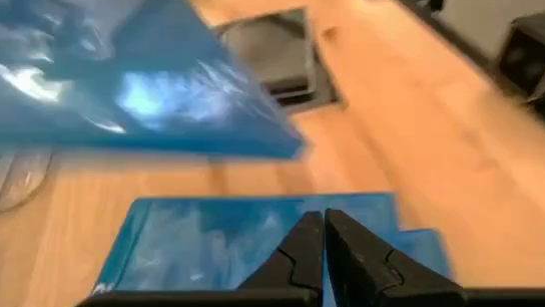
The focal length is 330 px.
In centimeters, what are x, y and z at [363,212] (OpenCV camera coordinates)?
(5.0, 3.3, 17.7)

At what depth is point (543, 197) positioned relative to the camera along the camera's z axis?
0.18 m

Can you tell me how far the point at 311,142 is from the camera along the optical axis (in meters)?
0.25

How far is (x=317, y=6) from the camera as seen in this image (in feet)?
1.28

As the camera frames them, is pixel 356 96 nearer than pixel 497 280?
No

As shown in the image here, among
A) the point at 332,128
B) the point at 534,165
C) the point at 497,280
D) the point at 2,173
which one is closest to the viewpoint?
the point at 497,280

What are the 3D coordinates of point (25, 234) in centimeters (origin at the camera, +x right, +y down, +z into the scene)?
(-19.5, 6.4, 26.3)

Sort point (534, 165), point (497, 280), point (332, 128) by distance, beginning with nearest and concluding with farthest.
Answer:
point (497, 280) < point (534, 165) < point (332, 128)

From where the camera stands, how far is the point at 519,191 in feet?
0.61

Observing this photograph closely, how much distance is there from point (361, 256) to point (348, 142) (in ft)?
0.59

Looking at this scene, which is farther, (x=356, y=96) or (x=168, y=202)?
(x=356, y=96)

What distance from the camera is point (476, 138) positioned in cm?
21.7

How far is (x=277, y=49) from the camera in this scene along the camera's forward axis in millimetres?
322

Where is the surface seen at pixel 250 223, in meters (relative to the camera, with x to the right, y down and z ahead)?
(-0.013, 0.042, 0.193)

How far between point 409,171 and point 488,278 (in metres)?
0.08

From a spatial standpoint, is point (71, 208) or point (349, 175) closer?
point (349, 175)

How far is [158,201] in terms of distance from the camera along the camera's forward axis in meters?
0.22

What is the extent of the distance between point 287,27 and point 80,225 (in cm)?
26.5

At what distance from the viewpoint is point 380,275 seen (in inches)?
2.39

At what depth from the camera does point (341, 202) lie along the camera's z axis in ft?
0.62

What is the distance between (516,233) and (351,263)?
15.8 cm

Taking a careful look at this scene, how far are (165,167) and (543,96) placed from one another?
0.28 metres

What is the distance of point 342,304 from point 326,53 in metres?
0.28
